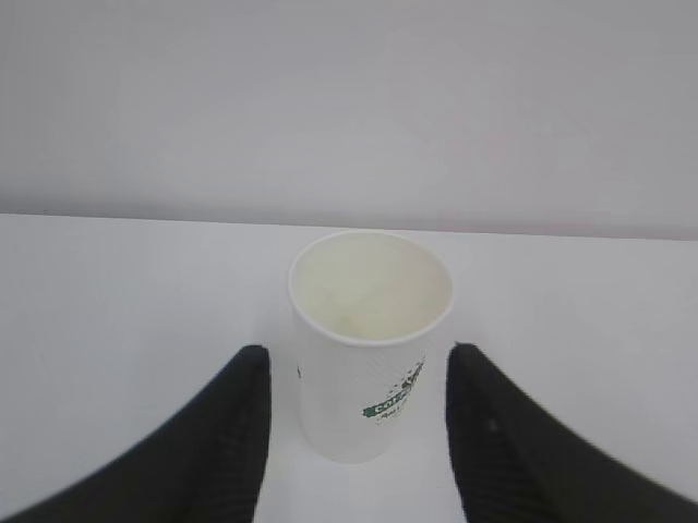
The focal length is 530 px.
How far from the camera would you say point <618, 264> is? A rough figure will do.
20 inches from the camera.
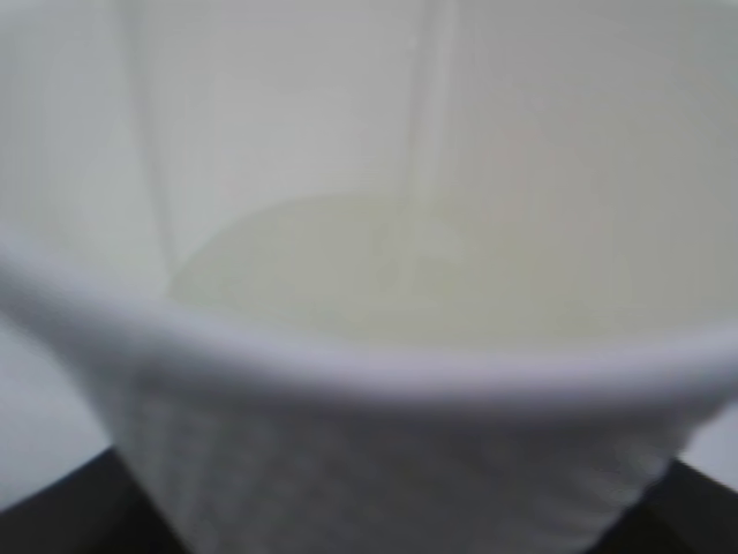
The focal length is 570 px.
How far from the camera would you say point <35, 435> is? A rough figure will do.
8 inches from the camera.
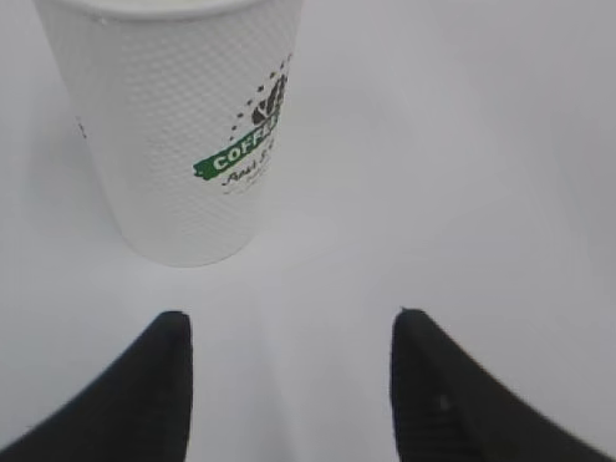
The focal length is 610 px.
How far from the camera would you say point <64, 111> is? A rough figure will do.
11 inches from the camera.
